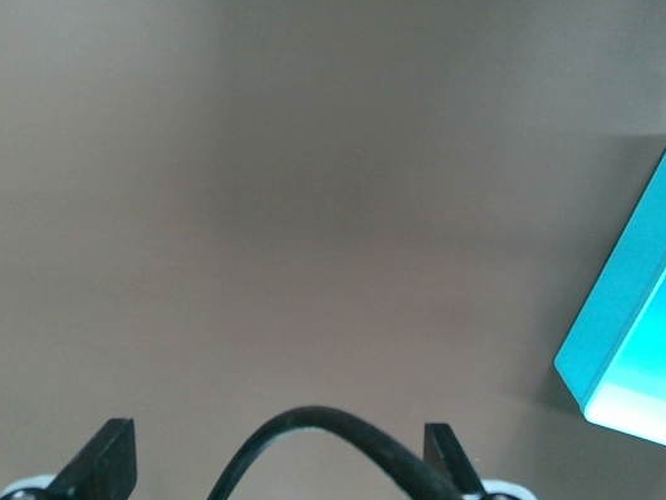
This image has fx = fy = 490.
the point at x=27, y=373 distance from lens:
61.3 centimeters
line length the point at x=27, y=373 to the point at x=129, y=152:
32.6 centimeters
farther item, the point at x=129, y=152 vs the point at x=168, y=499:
The point at x=168, y=499
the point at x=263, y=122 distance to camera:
52.3 centimeters
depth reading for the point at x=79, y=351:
60.4 centimeters
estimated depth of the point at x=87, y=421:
63.5 centimeters
